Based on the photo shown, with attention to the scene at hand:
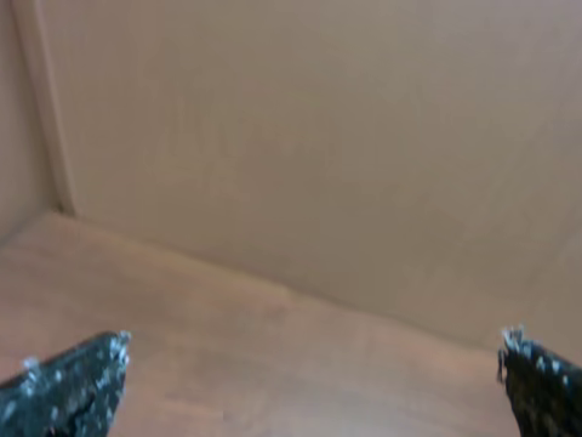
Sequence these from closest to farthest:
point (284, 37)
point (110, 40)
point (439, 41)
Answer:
point (439, 41) < point (284, 37) < point (110, 40)

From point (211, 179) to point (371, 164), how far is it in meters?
0.263

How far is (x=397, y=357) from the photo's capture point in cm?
67.0

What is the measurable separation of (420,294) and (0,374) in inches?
25.15

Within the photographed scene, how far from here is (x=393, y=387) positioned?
2.058 ft

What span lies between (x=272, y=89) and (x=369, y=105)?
0.130m

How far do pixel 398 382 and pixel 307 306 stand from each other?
0.203 metres

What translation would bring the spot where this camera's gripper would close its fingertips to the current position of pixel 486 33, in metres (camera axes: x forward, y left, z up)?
(0.319, -0.208, 0.237)

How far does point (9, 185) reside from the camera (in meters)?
0.703

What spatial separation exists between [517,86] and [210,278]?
573 mm

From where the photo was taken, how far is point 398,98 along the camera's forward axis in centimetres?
48.6

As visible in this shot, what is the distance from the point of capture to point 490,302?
0.647 meters

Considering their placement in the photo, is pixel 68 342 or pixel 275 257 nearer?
pixel 68 342

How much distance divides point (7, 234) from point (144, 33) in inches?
18.35

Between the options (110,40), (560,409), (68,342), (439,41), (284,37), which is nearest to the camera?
(560,409)

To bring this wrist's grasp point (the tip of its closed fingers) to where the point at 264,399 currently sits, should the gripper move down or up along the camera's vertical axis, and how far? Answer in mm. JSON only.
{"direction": "down", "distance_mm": 236}

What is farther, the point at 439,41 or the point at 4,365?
the point at 4,365

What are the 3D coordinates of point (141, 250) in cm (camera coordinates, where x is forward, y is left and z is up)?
(76.2, 27.9, -6.1)

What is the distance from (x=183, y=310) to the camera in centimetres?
68.1

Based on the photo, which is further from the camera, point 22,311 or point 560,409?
point 22,311

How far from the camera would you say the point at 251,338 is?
660mm

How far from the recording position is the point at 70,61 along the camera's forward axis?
0.592 meters

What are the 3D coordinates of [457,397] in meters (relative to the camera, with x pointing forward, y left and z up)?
(0.629, -0.276, -0.296)

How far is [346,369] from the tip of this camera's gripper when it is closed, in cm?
59.2

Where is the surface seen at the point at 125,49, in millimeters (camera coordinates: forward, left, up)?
(555, 225, 231)

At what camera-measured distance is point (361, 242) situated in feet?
2.117

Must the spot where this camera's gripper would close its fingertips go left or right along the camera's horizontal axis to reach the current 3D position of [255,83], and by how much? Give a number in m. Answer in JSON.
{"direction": "left", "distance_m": 0.053}
